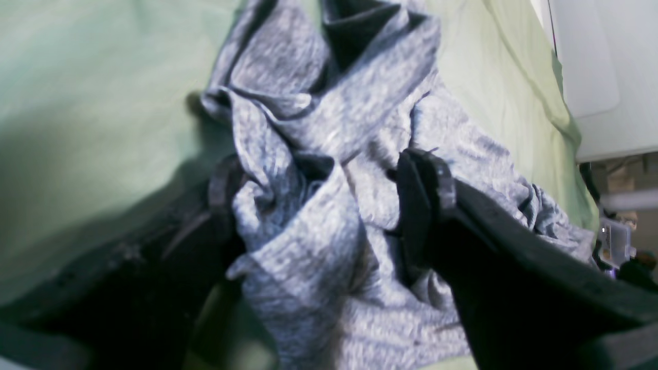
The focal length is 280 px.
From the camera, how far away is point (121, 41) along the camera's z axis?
0.300ft

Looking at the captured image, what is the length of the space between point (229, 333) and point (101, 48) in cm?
10.5

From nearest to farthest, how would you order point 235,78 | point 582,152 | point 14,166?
point 14,166, point 235,78, point 582,152

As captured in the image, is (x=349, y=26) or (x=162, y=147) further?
(x=349, y=26)

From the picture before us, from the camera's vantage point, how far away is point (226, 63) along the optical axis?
0.110m

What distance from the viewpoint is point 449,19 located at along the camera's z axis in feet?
0.831

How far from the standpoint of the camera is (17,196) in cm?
7.3

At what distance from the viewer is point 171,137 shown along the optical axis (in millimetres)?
100

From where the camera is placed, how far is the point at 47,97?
78 millimetres

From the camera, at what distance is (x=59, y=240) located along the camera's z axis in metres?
0.077

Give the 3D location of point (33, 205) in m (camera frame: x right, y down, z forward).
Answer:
(-0.082, 0.005, 0.074)

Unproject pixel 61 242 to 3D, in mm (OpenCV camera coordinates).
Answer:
(-77, 15, 78)

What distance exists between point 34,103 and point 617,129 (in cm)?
83.1

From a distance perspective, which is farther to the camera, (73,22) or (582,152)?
(582,152)

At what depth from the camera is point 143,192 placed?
0.092 m

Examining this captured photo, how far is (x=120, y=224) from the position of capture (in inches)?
3.41

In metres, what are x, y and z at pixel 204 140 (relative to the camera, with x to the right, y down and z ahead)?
(-0.050, -0.018, 0.106)

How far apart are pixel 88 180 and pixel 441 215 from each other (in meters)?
0.103

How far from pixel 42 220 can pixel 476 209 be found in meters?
0.117

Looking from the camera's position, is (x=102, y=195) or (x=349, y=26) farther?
(x=349, y=26)

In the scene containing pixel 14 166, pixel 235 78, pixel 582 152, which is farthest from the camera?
pixel 582 152

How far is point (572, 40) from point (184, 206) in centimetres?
84.4

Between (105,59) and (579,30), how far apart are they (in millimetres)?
848
